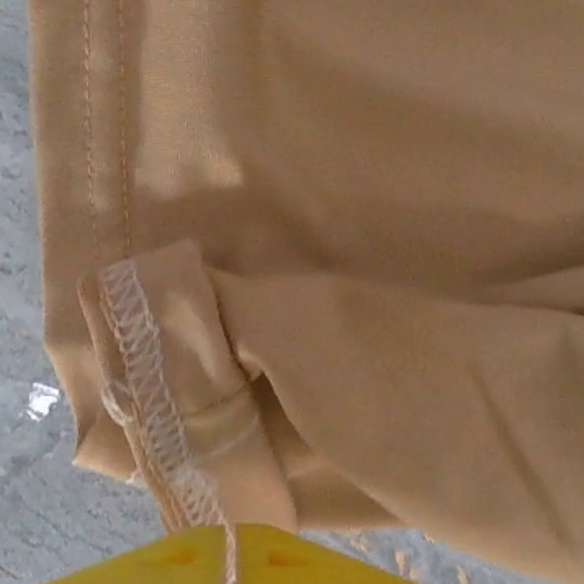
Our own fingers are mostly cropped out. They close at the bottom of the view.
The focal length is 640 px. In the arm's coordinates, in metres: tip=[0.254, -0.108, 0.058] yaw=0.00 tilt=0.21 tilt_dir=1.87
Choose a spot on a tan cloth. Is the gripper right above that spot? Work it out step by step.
Tan cloth: at (388, 187)
Where the gripper would land: (236, 494)
Offset right in the image: about 0.027 m
Offset up in the image: about 0.051 m
Image right, in the arm's axes = (cos(yaw), sin(yaw)) = (cos(0.00), sin(0.00)) = (1.000, 0.000)
Image up, in the arm's axes = (-sin(yaw), cos(yaw)) = (0.000, 1.000)
Move = offset right * image right + offset up * image up = 0.027 * (1.000, 0.000) + 0.051 * (0.000, 1.000) = (0.027, 0.051) m
New position = tip + move = (0.254, -0.108) + (0.027, 0.051) = (0.281, -0.057) m
Length of the move = sqrt(0.027^2 + 0.051^2) = 0.058 m
Lined up (within 0.02 m)? 0.058 >= 0.02, so no
